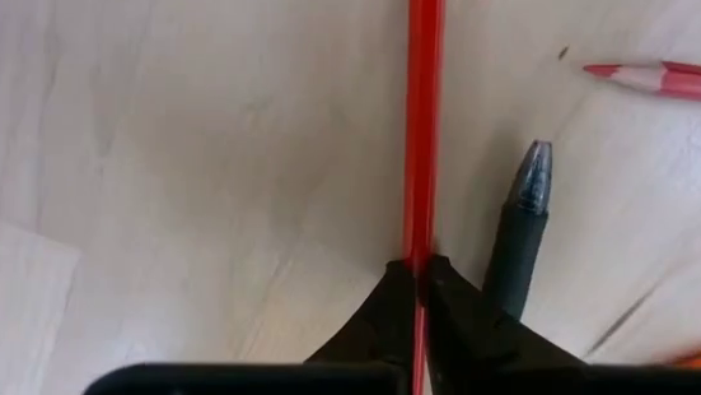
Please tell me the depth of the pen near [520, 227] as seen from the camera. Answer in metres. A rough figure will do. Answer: About 0.09 metres
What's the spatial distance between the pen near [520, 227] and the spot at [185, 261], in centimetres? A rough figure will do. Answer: About 8 centimetres
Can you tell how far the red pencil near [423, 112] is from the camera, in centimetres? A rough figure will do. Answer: About 8 centimetres
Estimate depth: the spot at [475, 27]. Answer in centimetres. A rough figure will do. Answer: About 8 centimetres
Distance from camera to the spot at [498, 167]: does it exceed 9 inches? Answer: No
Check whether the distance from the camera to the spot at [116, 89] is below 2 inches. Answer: No
